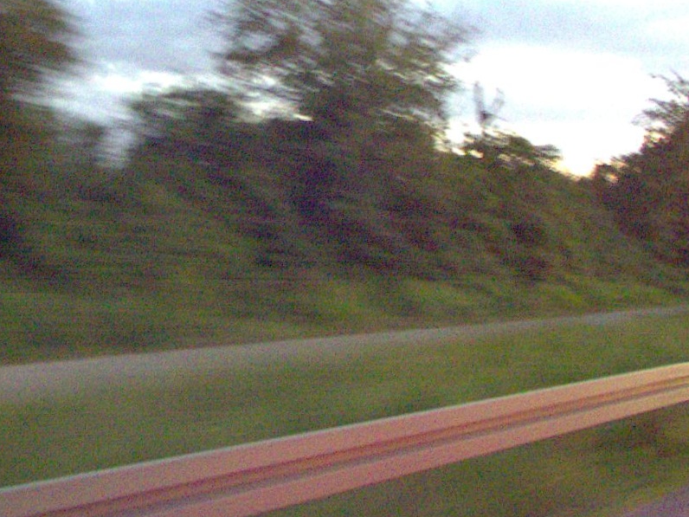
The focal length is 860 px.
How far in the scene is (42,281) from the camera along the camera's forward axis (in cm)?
1329

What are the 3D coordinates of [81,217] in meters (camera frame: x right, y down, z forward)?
(-4.78, -0.73, 15.20)

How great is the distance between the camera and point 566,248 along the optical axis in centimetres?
2923

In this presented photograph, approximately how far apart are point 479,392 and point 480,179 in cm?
1838

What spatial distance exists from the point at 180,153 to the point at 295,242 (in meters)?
3.20

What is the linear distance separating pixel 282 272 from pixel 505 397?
9.03m

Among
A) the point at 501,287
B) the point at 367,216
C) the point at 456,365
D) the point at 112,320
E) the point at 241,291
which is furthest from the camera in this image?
the point at 501,287

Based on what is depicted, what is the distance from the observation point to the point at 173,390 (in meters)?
7.75

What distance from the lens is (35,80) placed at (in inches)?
614

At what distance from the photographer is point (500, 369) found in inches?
374

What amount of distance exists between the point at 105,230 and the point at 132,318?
8.53 ft

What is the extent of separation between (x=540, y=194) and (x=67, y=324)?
21.6 metres

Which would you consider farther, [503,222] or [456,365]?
[503,222]

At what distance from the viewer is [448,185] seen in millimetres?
25229

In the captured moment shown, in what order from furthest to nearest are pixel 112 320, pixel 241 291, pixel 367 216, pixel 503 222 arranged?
pixel 503 222 > pixel 367 216 > pixel 241 291 > pixel 112 320

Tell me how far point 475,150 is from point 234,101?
1533 cm

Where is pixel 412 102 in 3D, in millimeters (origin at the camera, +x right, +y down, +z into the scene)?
(1673, -3853, 22900)

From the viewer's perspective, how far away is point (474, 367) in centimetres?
941

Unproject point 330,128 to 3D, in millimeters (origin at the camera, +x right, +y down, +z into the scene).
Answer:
(-401, -3068, 21379)

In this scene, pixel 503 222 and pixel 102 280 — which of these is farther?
pixel 503 222

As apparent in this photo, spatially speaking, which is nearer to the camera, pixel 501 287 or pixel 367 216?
pixel 367 216

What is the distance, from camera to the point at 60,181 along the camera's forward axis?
1718cm

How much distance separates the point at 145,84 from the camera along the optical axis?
20.7 metres
